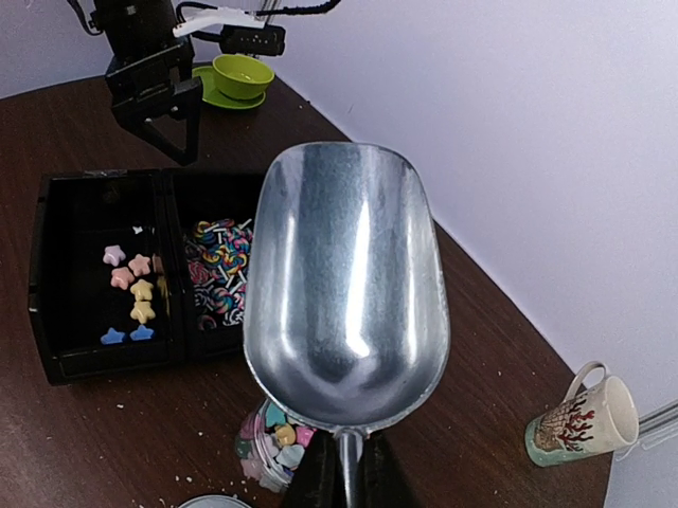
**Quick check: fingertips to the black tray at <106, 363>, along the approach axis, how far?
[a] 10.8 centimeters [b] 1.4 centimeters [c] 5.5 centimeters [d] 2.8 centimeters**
[a]

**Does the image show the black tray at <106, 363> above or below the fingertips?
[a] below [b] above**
[b]

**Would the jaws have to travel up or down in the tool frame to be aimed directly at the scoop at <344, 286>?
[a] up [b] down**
[a]

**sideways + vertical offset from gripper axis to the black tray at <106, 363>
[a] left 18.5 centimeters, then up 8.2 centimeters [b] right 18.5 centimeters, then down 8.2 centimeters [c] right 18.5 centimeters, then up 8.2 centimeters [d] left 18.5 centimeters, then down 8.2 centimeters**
[d]

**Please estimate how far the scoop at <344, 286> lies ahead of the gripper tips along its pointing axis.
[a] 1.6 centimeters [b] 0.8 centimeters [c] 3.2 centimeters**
[c]

